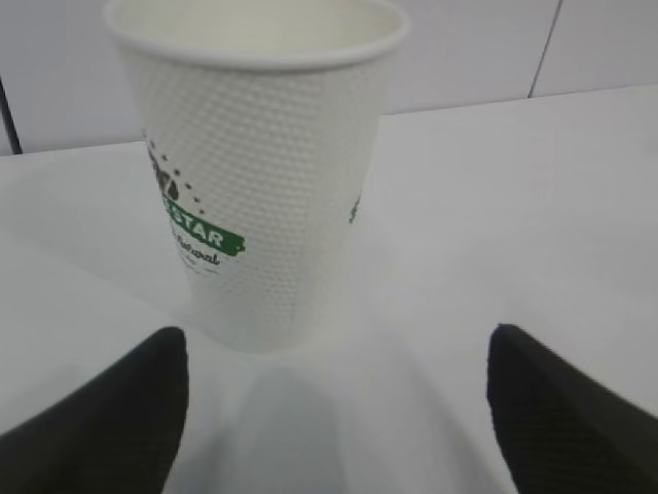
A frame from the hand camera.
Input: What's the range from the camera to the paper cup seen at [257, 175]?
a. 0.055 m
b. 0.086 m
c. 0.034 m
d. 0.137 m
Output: d.
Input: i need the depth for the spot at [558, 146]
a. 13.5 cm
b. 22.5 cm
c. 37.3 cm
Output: c.
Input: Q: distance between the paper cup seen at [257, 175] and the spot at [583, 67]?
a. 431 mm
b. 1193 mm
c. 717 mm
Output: a.
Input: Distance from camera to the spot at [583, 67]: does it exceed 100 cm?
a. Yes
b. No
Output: b.
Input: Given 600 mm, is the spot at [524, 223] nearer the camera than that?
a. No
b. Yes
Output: b.
